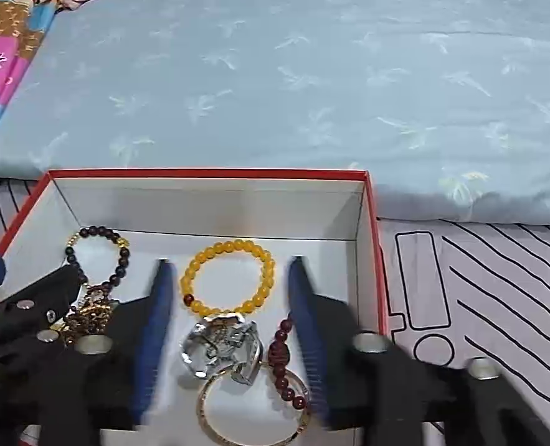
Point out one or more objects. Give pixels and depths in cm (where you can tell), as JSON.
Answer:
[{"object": "gold bangle", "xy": [256, 418]}, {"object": "red box", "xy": [209, 178], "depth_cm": 24.0}, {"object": "silver watch", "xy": [225, 346], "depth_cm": 22.1}, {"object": "dark red bracelet", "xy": [284, 356]}, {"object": "orange bracelet", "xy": [228, 278]}]

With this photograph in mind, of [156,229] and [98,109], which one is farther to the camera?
[98,109]

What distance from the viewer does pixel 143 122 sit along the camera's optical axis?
0.324 m

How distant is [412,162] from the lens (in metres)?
0.270

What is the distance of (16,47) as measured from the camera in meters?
0.405

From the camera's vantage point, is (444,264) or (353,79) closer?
(444,264)

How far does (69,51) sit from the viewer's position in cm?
45.1

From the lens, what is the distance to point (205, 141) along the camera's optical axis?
0.992 ft

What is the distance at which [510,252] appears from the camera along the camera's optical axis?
25.0cm

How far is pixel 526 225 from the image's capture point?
264 mm

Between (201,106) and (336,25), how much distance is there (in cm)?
22.9

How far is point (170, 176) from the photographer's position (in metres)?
0.242

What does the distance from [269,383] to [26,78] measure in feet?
1.574

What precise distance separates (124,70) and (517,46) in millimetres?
506

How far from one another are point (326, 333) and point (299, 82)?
0.305 m

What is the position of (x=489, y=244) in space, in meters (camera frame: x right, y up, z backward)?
(0.161, -0.020, -0.257)

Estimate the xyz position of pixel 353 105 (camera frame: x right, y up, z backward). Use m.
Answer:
(0.070, 0.101, -0.323)

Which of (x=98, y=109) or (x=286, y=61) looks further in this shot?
(x=286, y=61)
